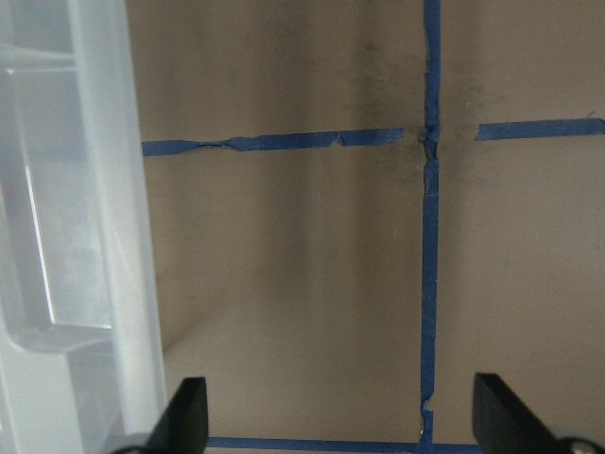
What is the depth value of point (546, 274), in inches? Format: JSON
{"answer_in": 11.6}

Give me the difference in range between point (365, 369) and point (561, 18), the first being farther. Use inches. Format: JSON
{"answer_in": 2.8}

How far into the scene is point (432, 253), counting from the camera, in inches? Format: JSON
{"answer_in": 11.8}

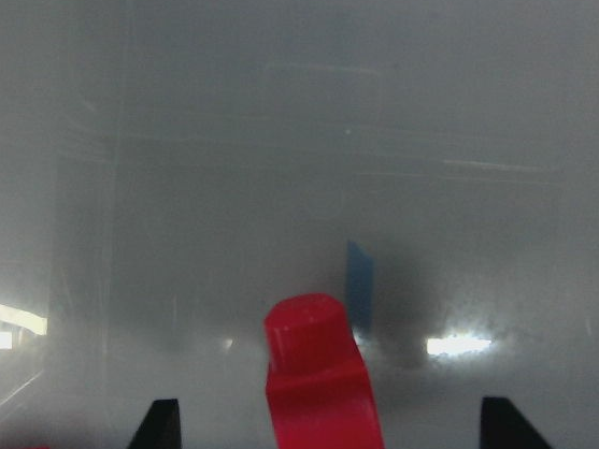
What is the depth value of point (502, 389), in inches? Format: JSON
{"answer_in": 7.3}

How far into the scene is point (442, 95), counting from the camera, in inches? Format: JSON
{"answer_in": 6.8}

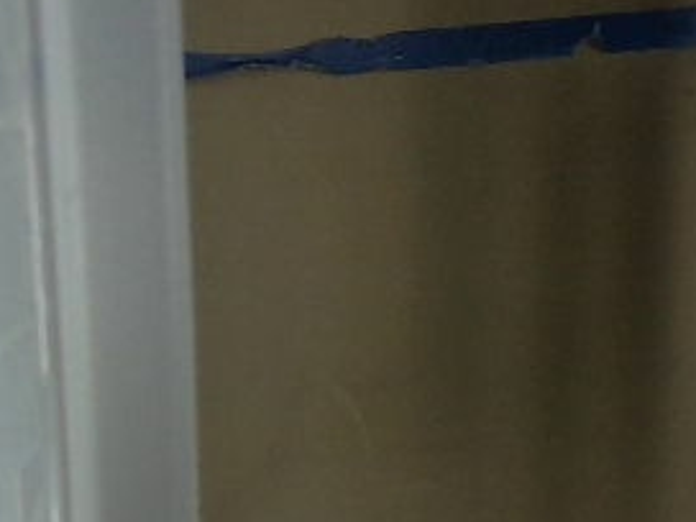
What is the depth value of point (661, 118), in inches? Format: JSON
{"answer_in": 12.5}

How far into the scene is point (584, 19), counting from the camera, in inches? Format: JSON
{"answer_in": 12.2}

